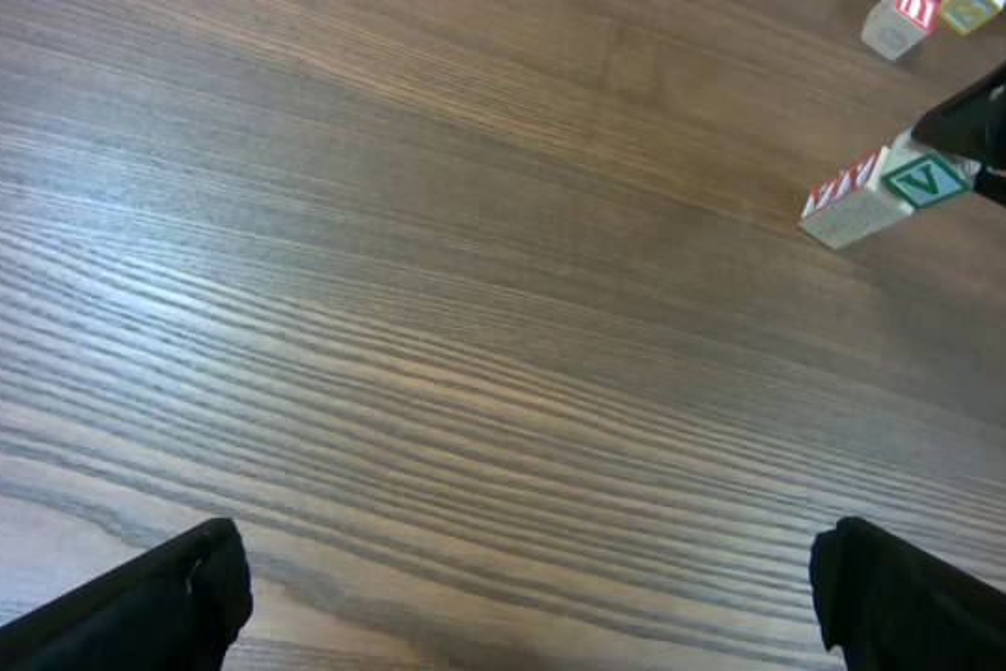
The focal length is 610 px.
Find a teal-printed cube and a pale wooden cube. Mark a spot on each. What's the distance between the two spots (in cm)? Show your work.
Teal-printed cube: at (924, 183), depth ≈ 29.7 cm
Pale wooden cube: at (850, 207), depth ≈ 33.7 cm
Difference in the image plane ≈ 1.7 cm
Depth difference = 33.7 − 29.7 = 4.0 cm
Distance = √(difference in the image plane² + depth difference²) = √(1.7² + 4.0²) = 4.3 cm
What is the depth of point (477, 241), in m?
0.322
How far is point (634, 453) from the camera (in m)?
0.319
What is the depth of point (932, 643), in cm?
7.3
